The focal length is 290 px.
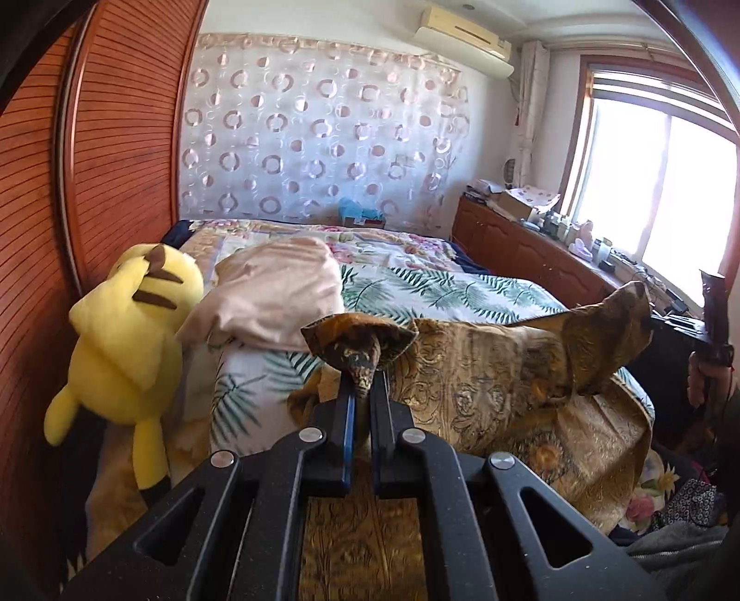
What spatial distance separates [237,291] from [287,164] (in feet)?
6.058

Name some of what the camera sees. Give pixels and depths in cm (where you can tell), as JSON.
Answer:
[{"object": "cluttered wooden cabinet", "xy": [532, 245], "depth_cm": 156.4}, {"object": "pale pink pillow", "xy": [273, 296], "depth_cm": 32.3}, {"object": "bed", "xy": [463, 287], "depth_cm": 52.1}, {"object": "window", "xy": [657, 185]}, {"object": "yellow plush toy", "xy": [134, 333], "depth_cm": 31.5}, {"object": "slatted wooden wardrobe", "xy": [116, 162]}]

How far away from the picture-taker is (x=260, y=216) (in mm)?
1951

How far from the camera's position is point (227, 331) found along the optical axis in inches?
10.84

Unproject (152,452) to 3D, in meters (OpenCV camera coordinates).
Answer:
(-0.328, 0.221, 0.313)

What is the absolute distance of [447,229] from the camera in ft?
7.795

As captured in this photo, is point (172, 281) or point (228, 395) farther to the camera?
point (172, 281)

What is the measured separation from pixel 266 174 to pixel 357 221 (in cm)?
75.5

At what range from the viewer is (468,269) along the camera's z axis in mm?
1354

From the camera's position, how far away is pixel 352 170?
1950mm

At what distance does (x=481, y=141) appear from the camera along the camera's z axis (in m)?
1.987

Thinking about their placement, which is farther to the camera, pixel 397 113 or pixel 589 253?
pixel 397 113

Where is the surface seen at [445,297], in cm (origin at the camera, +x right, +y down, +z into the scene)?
(13.9, -2.3, 47.3)

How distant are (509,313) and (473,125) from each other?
2.211 metres

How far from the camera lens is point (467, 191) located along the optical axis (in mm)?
2200

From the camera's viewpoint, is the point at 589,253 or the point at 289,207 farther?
the point at 289,207

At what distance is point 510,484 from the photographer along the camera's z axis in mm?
51

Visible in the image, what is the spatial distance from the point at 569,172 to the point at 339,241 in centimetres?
179.9
